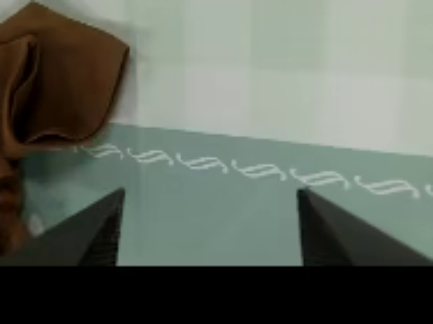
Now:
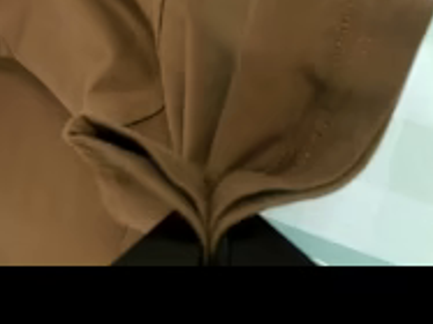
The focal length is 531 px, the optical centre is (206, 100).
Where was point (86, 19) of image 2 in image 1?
out of view
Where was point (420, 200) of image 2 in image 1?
[286, 68]
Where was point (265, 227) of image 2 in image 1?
on the gripper
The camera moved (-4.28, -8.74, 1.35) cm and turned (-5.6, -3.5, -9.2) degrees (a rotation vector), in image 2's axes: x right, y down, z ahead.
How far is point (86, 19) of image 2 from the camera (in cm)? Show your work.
Same point in image 1: out of view, so can't triangulate
Depth: about 25.2 cm
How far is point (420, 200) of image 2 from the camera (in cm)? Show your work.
Same point in image 1: (286, 68)
Lens distortion: small
With the camera's turn undone = (286, 68) rotated by (5.6, 3.5, 9.2) degrees = (329, 31)
Shift in y = 31 - 200 = -169 px
Pixels from centre = 31 - 100 = -69 px
Depth = (focal length * move down - pixels from centre * move ahead) / shift = (531 * (-8.74) - (-69) * 1.35) / (-169) = (-4640.94 - (-93.15)) / (-169) = -4547.79 / (-169) = 26.9 cm
